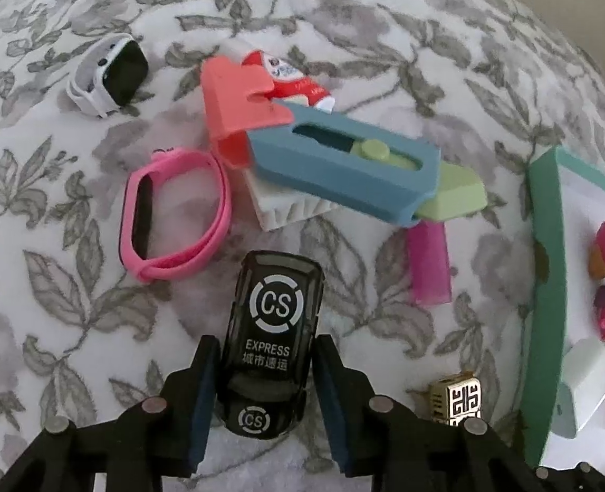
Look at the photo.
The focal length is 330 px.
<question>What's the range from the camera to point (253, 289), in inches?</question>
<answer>4.2 in</answer>
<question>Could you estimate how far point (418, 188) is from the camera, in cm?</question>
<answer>10.0 cm</answer>
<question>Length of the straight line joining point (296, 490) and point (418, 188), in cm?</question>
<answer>13.6 cm</answer>
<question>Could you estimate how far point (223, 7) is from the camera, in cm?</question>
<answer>18.7 cm</answer>
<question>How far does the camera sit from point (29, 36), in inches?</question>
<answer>7.1 in</answer>
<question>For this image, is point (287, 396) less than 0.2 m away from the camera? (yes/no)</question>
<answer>yes</answer>
